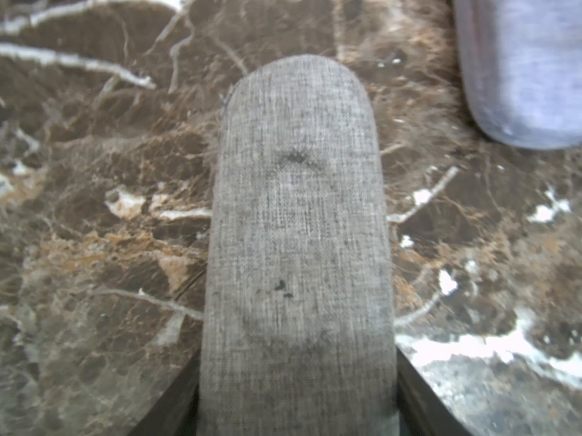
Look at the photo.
The distance from the camera to the spot at pixel column 64, row 247 is 10.7 centimetres.
The grey fabric eyeglass case near column 296, row 211 lies at roughly 7.6 centimetres from the camera.
The depth gap between the spot at pixel column 259, row 227 and the farther spot at pixel column 196, row 43 is 5.1 centimetres.
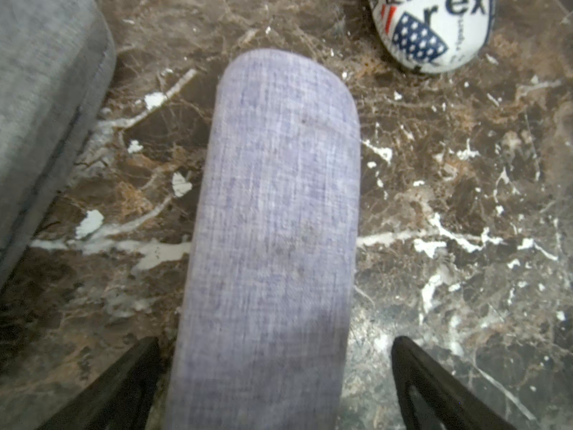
The distance from the camera to the spot at pixel column 215, row 349 is 6.9 centimetres.
The lilac fabric eyeglass case near column 278, row 185 lies at roughly 8.1 centimetres from the camera.
The depth gap between the spot at pixel column 169, row 246 and the farther spot at pixel column 504, row 118 is 5.8 centimetres.
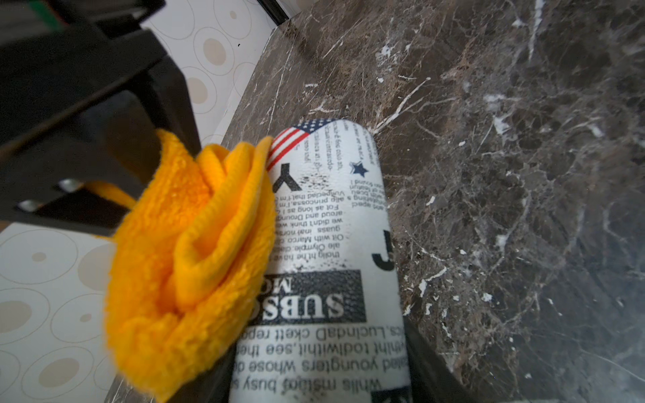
The distance from the camera to the spot at pixel column 457, row 297 is 17.3 centimetres.
The newspaper-print eyeglass case near column 324, row 243 lies at roughly 8.2 centimetres from the camera.
The depth gap between the spot at pixel column 272, row 335 and the farther spot at pixel column 382, row 198 is 2.5 centimetres.
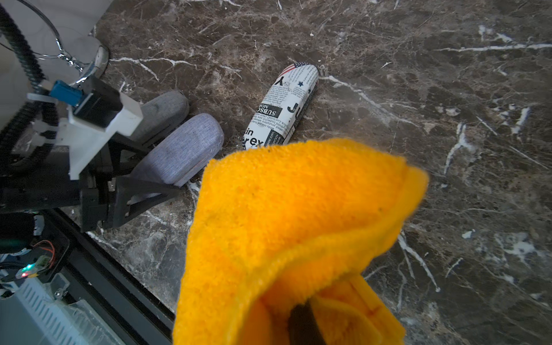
The distance from the camera to the orange cloth near column 298, row 215 is 7.4 centimetres.
The spot at pixel column 130, row 215 lies at roughly 24.6 centimetres from the camera.
The depth gap between the spot at pixel column 60, row 88 and the farther spot at pixel column 433, row 27 is 13.9 centimetres.
